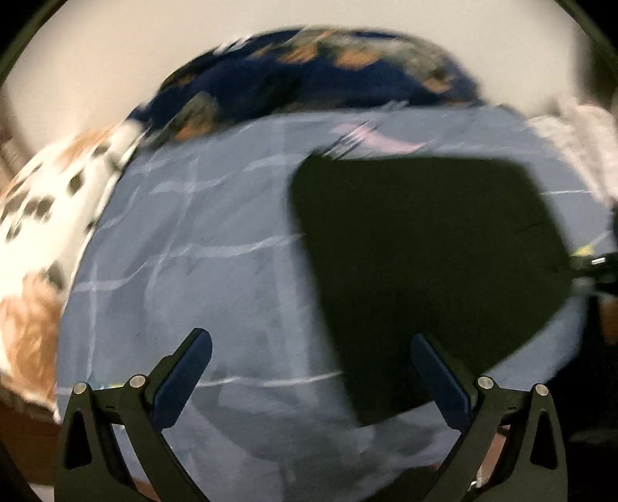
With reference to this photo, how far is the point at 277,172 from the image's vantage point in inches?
11.02

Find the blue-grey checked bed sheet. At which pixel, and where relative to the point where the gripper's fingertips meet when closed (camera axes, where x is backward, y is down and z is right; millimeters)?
[192, 290], offset (-68, -8, -107)

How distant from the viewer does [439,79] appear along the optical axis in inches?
13.56

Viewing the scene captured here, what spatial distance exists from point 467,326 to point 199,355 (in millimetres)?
186

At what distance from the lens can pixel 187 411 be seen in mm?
140

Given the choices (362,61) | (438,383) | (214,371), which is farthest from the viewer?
(362,61)

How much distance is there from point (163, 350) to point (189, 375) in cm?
11.8

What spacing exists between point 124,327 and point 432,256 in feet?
0.978

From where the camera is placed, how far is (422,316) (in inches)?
6.52

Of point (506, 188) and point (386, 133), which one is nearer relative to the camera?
point (506, 188)

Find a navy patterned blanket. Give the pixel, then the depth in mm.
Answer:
(328, 77), 326 mm

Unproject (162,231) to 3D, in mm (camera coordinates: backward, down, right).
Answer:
(-239, -34, -173)

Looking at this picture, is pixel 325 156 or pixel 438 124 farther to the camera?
pixel 438 124

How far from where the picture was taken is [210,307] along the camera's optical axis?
190 millimetres

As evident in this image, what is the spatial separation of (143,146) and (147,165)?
0.288 feet

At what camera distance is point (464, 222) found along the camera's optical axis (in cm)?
19.7

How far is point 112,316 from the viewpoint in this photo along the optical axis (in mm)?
179

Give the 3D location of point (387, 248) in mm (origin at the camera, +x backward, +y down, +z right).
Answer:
(-197, -11, 67)

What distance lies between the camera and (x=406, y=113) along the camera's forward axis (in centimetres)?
37.0

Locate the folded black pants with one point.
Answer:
(425, 263)

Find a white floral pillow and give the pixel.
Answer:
(46, 216)
